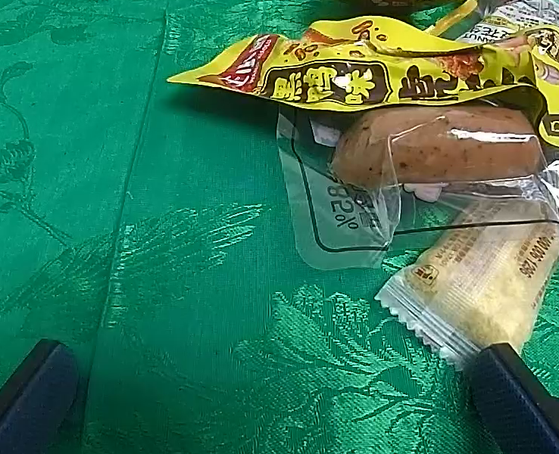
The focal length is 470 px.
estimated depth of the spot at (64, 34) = 20.9 cm.
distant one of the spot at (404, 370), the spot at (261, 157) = The spot at (261, 157).
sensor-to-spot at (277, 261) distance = 13.2 cm.
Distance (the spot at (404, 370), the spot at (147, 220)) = 8.6 cm.
